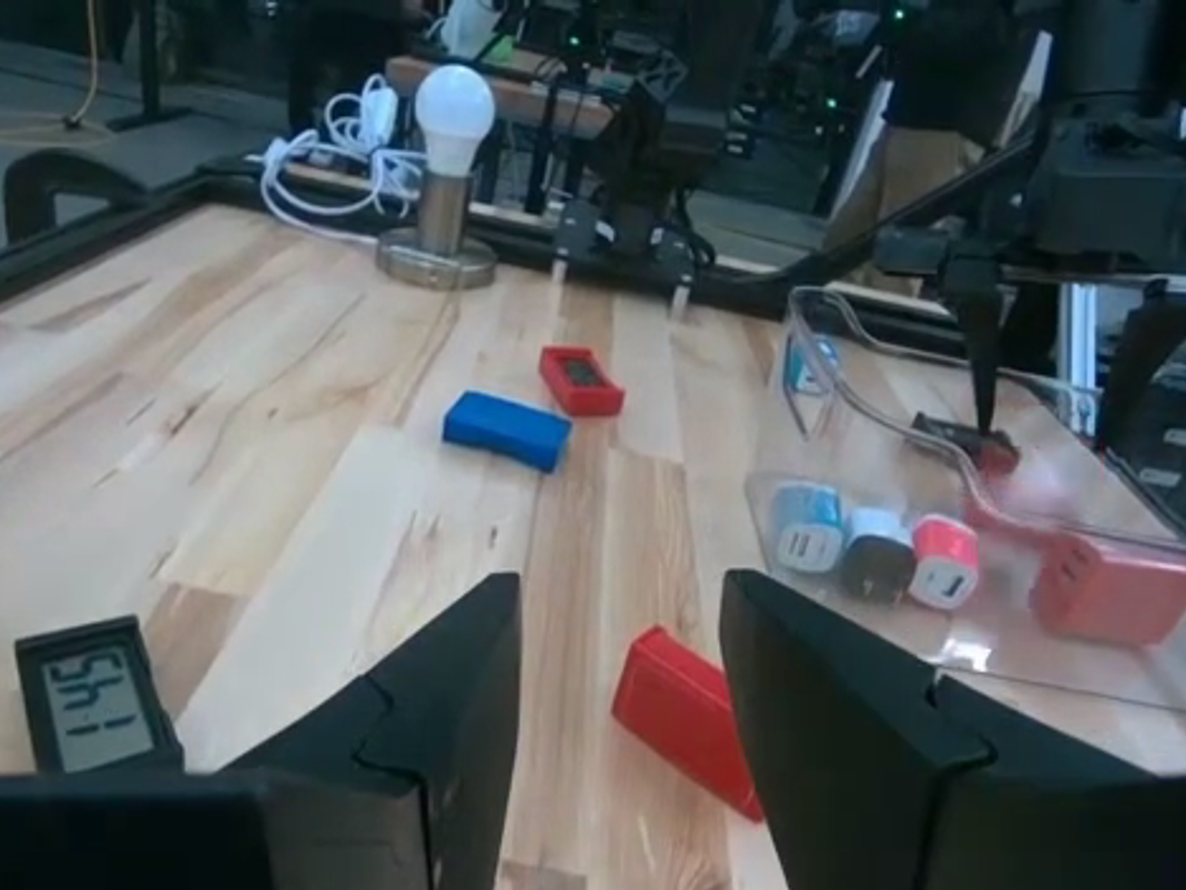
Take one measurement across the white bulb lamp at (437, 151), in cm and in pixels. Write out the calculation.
Physical size ≈ 15.8 cm
Edge pixels: (437, 69), (437, 287)
Apparent size = 287 - 69 = 218 px
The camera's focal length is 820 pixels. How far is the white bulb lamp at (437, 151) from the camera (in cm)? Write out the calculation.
Depth = focal length * physical size / apparent size = 820 * 15.8 / 218 = 59.4 cm
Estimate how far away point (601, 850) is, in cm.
24.6
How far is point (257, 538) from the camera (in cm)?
33.9
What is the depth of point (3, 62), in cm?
477.0
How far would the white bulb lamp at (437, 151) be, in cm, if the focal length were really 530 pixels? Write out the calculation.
Depth = focal length * physical size / apparent size = 530 * 15.8 / 218 = 38.4 cm
